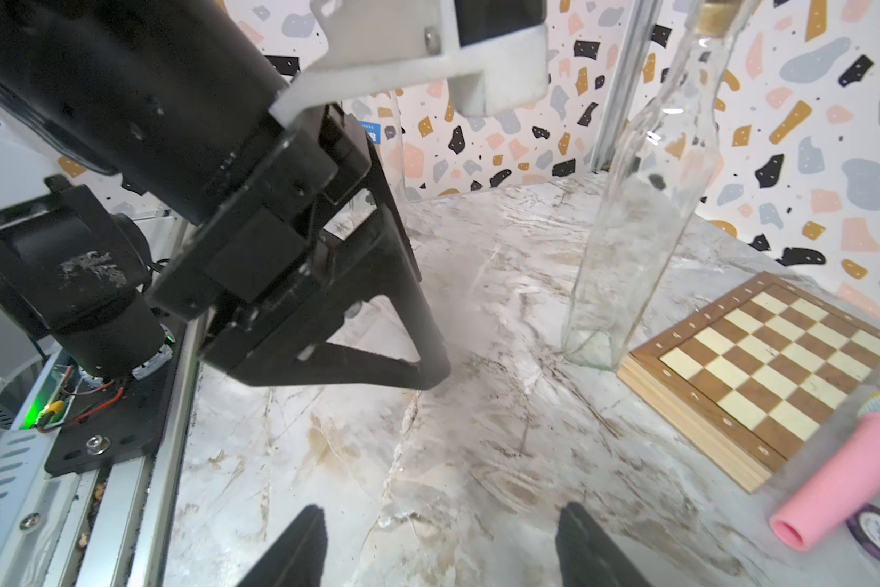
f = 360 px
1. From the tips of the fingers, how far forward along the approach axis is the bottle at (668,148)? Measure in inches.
7.3 in
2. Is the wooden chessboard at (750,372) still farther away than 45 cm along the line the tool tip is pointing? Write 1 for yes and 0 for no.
0
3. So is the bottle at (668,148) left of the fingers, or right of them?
right
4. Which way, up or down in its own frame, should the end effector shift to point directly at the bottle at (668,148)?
up
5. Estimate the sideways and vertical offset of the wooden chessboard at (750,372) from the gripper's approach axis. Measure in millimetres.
259 mm to the right and 86 mm down
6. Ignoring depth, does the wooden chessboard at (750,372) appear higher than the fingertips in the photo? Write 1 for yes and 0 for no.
1
